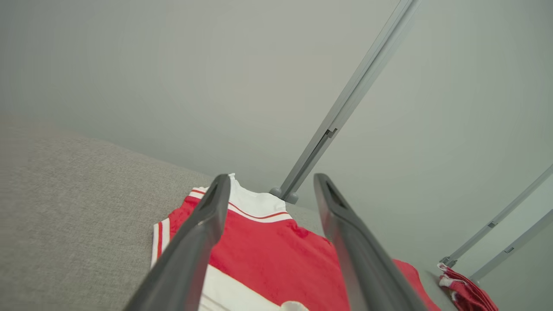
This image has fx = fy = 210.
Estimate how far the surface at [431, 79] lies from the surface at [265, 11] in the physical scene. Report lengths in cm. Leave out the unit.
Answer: 51.7
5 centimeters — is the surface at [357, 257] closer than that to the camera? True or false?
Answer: False
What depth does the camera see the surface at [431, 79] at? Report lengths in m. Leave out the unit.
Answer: 0.614
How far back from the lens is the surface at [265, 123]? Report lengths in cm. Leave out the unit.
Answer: 60.2
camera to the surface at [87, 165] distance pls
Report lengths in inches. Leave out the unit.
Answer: 9.7
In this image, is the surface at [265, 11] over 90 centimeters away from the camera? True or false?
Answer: False
